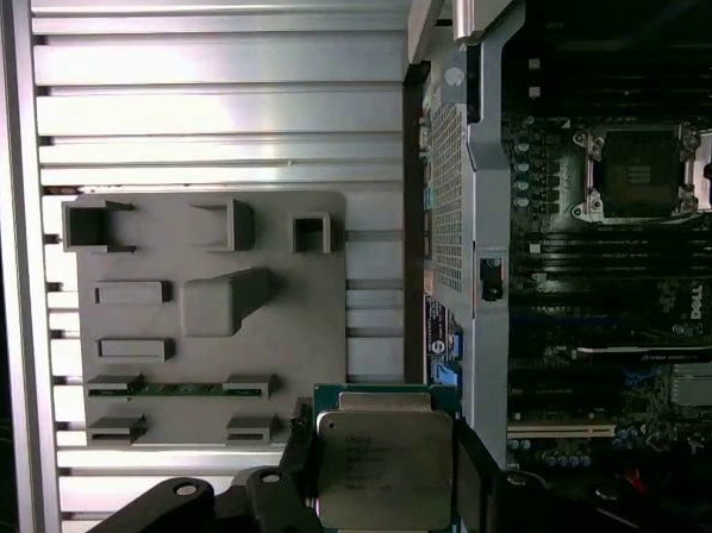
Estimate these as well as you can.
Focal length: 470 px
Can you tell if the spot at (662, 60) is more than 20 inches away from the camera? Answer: no
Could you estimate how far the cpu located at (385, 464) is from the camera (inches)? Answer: 5.7
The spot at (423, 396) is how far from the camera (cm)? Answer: 15.3
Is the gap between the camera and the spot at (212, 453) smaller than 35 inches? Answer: yes
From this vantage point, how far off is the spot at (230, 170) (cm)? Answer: 37.9
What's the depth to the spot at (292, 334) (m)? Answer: 0.380
